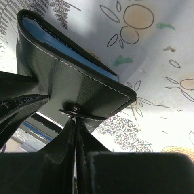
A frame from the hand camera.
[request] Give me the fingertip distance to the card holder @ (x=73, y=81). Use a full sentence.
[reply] The distance separating the card holder @ (x=73, y=81) from the fingertips is 4.9 centimeters.
